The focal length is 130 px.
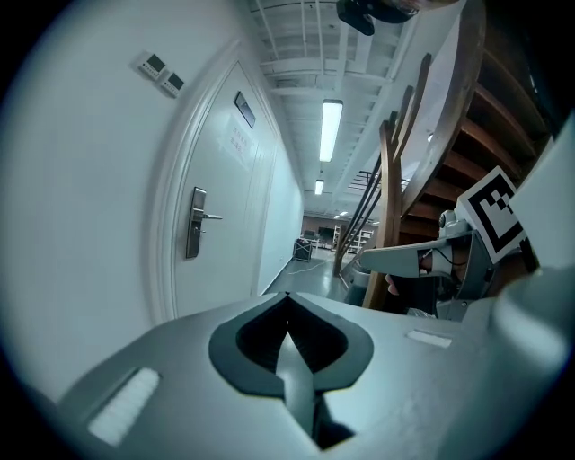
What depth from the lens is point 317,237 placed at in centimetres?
396.5

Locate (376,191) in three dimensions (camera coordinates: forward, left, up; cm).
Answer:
(150.5, -112.6, 45.3)

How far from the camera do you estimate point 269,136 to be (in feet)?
3.858

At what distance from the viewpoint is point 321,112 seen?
1420 mm

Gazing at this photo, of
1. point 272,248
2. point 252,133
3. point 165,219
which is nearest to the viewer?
point 165,219

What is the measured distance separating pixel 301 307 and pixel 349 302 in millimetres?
1830

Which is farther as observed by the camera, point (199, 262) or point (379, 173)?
point (379, 173)

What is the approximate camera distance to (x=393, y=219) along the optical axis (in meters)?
1.016

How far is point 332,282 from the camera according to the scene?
257.3 cm

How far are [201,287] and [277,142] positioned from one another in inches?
61.44

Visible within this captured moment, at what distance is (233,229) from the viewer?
0.889 metres

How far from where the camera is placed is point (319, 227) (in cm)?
414.3

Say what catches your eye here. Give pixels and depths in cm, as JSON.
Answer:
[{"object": "lock plate", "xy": [195, 223], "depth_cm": 55.4}]

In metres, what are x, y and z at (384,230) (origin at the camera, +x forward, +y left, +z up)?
(1.032, -0.845, -0.025)

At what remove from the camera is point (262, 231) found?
4.535 ft

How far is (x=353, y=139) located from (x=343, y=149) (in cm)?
33.7

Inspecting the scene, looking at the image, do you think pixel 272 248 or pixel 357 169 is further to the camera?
pixel 357 169

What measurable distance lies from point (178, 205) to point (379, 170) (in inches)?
73.80
